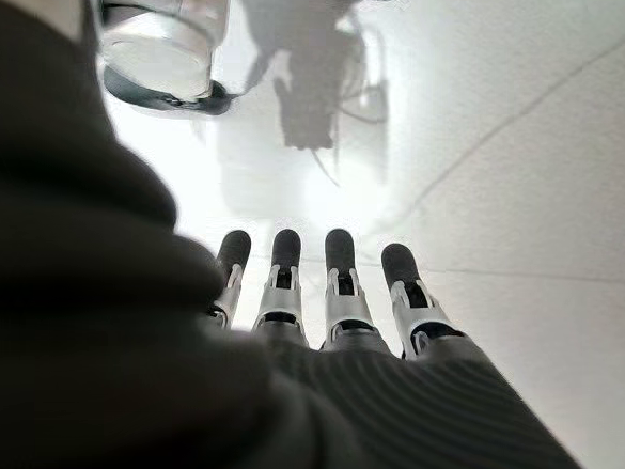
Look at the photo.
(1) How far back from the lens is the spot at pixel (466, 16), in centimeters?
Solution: around 47 cm
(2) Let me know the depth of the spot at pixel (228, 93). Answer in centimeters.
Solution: around 48 cm
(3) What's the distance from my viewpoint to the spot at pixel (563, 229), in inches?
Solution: around 23 in
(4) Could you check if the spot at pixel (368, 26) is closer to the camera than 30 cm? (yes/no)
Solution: no
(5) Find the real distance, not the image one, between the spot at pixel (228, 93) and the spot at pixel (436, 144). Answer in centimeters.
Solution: around 34 cm
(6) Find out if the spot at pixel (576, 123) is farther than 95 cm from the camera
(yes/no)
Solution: no
